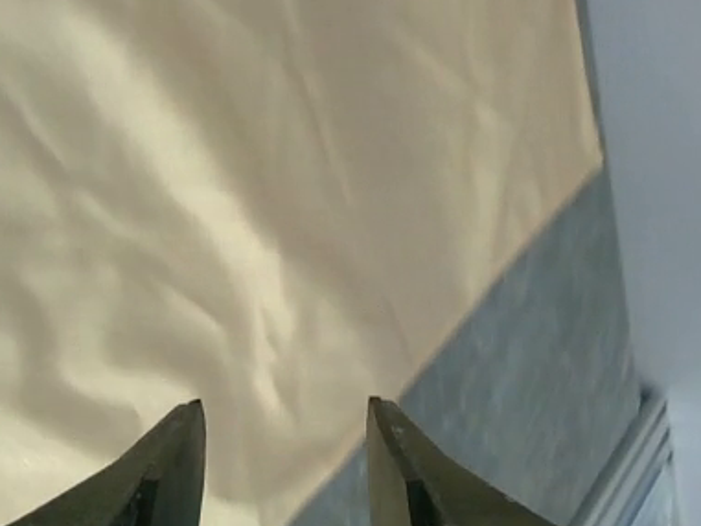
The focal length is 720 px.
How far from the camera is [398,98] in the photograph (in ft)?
1.145

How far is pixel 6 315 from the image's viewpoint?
0.208m

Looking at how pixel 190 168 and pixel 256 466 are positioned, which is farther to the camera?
pixel 256 466

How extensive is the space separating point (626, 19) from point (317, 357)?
0.352 metres

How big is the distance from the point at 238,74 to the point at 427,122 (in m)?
0.122

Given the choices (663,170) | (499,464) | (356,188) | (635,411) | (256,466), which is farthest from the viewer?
(635,411)

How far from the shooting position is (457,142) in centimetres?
38.8

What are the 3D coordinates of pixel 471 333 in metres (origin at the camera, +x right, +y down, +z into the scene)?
(0.068, 0.040, 0.410)

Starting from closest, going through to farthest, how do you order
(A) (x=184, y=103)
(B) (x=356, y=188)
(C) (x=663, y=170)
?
(A) (x=184, y=103) → (B) (x=356, y=188) → (C) (x=663, y=170)

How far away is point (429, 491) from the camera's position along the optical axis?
9.5cm

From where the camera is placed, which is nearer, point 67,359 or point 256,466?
point 67,359

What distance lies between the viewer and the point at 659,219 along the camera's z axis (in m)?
0.572

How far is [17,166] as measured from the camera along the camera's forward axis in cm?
21.0

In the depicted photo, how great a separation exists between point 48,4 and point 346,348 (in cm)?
18.5

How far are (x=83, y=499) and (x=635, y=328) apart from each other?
1.936 ft

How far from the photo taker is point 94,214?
23.0 cm

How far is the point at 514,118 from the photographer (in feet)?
1.420

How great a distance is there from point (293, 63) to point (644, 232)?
0.387 meters

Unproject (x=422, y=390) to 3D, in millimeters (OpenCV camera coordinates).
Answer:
(37, 67, 376)

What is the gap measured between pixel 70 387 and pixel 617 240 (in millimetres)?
446

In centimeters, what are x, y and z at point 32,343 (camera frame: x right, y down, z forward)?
(-9.9, 2.5, 21.5)

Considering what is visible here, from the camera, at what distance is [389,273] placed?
1.147ft

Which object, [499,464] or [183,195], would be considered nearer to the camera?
[183,195]
